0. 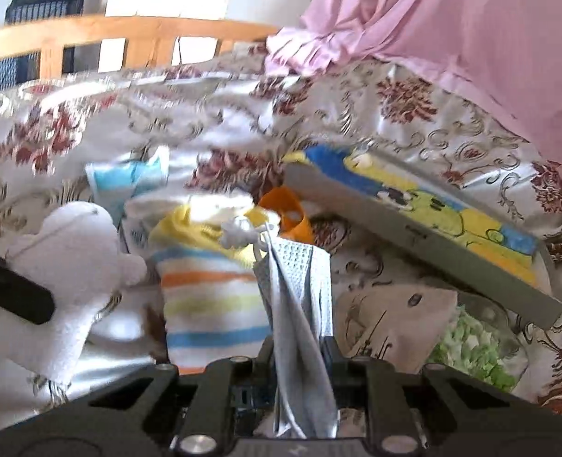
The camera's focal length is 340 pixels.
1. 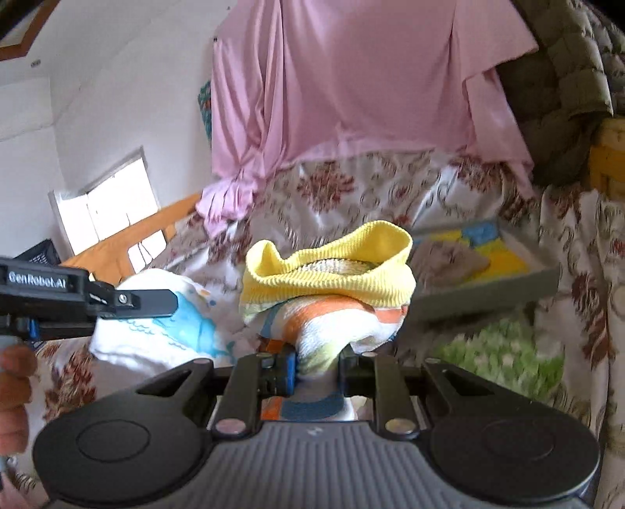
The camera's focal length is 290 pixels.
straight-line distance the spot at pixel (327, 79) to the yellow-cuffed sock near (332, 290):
1022 millimeters.
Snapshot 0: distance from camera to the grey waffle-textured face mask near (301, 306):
112 millimeters.
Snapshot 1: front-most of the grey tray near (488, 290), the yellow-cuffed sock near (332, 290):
The yellow-cuffed sock.
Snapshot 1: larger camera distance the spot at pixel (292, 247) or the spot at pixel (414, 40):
The spot at pixel (414, 40).
